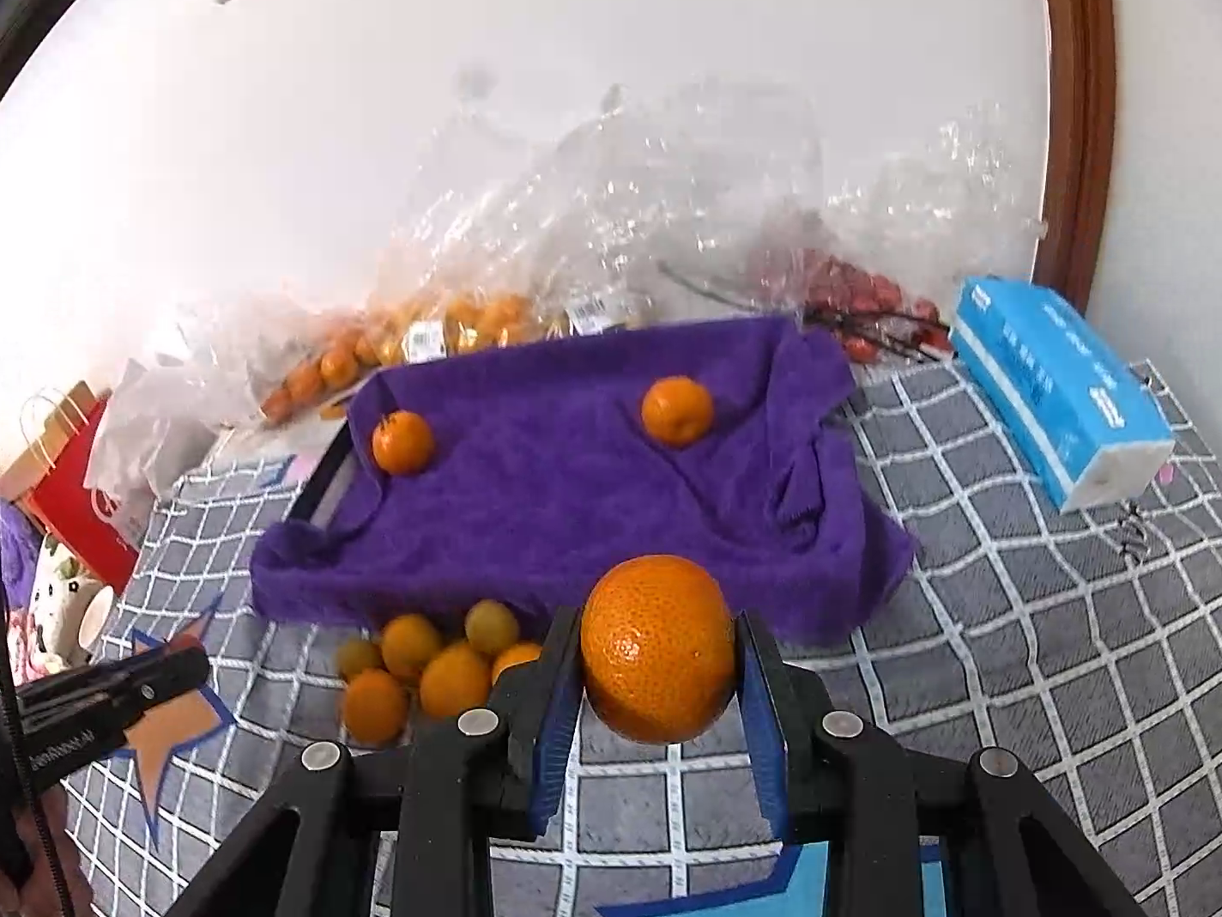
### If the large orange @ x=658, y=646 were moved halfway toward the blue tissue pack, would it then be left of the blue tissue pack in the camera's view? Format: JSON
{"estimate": "yes"}

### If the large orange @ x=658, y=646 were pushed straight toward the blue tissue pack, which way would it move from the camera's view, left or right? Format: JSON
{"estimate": "right"}

